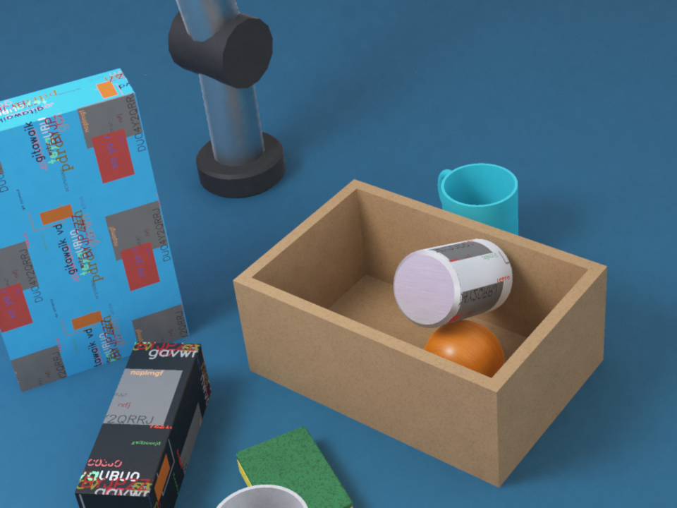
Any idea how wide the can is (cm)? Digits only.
7.2
